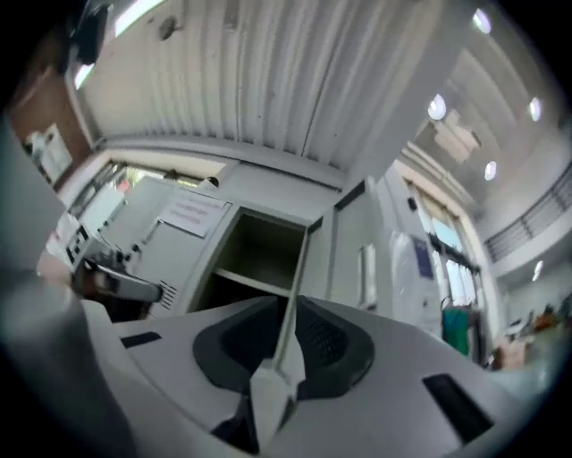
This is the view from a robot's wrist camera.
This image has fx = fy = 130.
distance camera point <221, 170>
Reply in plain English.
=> That's 118.4 cm.
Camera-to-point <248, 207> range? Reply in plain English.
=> Close to 45.3 cm.
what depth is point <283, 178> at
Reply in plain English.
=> It's roughly 128.1 cm from the lens.
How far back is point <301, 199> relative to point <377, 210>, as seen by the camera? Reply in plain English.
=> Point <301, 199> is farther by 95.4 cm.
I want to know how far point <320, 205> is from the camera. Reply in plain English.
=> It's 115.7 cm away.
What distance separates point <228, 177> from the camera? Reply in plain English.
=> Looks like 117.5 cm.
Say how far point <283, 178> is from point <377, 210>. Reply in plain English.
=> ~119.2 cm
